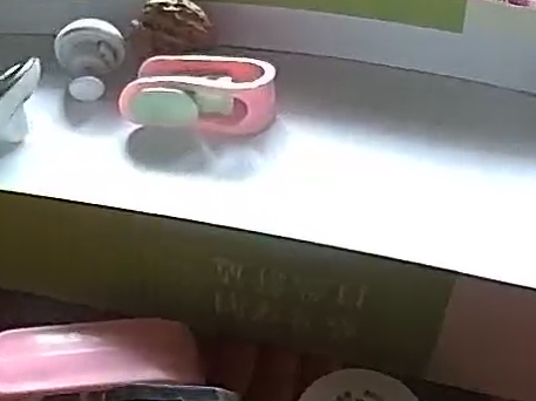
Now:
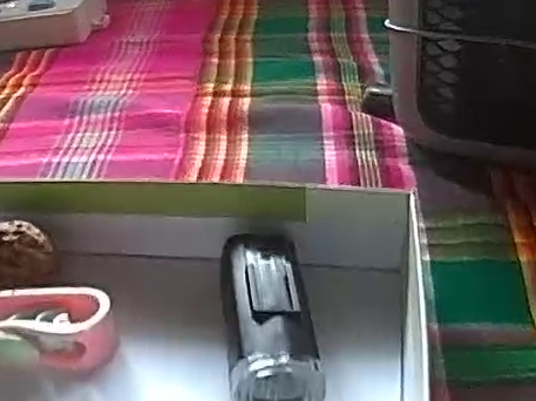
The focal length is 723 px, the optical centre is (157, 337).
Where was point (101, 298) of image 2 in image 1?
[266, 67]
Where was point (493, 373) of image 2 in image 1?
out of view
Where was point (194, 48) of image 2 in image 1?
out of view
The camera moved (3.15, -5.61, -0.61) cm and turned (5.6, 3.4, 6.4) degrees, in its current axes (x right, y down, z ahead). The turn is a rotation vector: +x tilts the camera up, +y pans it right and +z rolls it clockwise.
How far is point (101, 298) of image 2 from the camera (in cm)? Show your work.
Same point in image 1: (266, 67)
Lens distortion: too large to triangulate
Estimated depth ≈ 23.7 cm
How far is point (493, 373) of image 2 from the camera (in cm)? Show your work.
Same point in image 1: out of view, so can't triangulate
Estimated depth ≈ 21.7 cm
